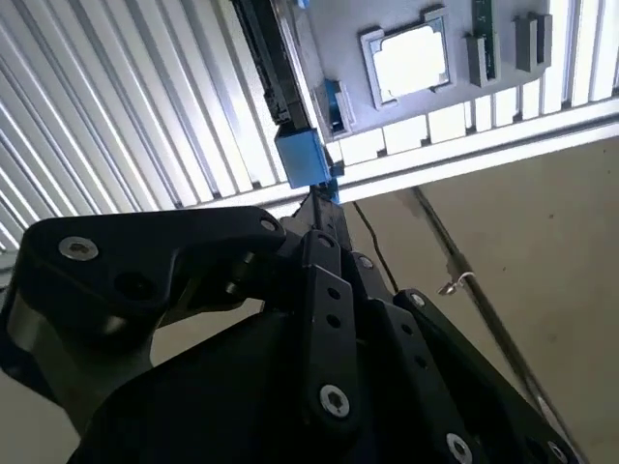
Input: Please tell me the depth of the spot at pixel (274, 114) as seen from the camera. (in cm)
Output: Roughly 17.2 centimetres.
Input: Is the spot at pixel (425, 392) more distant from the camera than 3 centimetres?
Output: yes
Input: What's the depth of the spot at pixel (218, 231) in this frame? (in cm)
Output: I'd say 9.8 centimetres.
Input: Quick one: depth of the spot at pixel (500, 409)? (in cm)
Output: About 8.5 centimetres.
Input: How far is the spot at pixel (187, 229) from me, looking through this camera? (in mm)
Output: Around 93 millimetres.
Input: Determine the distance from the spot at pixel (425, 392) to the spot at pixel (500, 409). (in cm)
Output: It comes to 2.4 centimetres.
